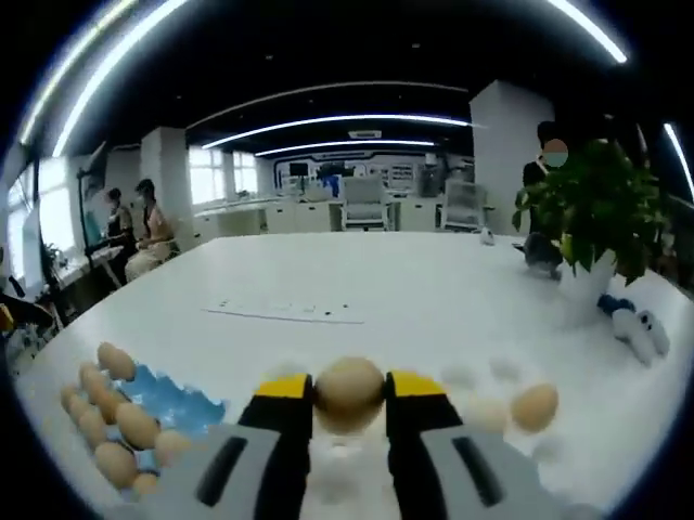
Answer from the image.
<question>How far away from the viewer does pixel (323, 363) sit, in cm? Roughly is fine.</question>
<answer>It's 21 cm away.</answer>
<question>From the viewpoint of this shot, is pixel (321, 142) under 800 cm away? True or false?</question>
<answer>true</answer>
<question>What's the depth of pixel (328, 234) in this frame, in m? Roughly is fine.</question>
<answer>Pixel (328, 234) sits about 0.65 m away.</answer>
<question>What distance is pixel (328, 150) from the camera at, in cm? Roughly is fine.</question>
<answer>It's roughly 484 cm from the lens.</answer>
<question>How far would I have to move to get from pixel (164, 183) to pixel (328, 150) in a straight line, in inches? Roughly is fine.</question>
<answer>The distance is about 145 in.</answer>
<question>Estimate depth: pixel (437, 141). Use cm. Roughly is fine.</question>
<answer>It's about 458 cm away.</answer>
